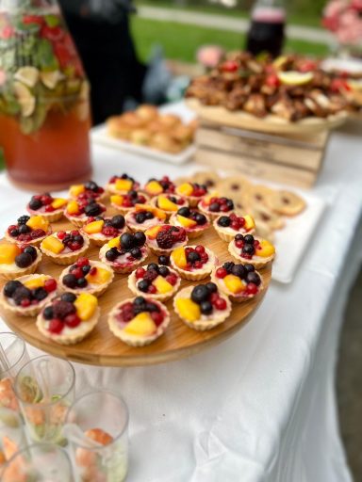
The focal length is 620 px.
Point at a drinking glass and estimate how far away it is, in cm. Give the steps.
Location: (45, 396)
Opposite edges: (44, 441), (46, 355)
Size in pixels = sqrt((46 - 44)^2 + (441 - 355)^2) = 86 px
True size: about 7.3 cm
Depth = focal length * true size / size in pixels = 620 * 7.3 / 86 = 52.6 cm
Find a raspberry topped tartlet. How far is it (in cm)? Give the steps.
Location: (139, 320)
Opposite edges: (108, 325), (169, 316)
Size in pixels = sqrt((169 - 108)^2 + (325 - 316)^2) = 62 px
True size: about 5.3 cm
Depth = focal length * true size / size in pixels = 620 * 5.3 / 62 = 53.0 cm
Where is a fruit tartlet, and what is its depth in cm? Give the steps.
Location: (69, 317)
Opposite edges: (40, 330), (97, 305)
Size in pixels = sqrt((97 - 40)^2 + (330 - 305)^2) = 62 px
True size: about 5.4 cm
Depth = focal length * true size / size in pixels = 620 * 5.4 / 62 = 54.0 cm
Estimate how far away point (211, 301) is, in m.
0.56
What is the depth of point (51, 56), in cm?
75.8
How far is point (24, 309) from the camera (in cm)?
54.6
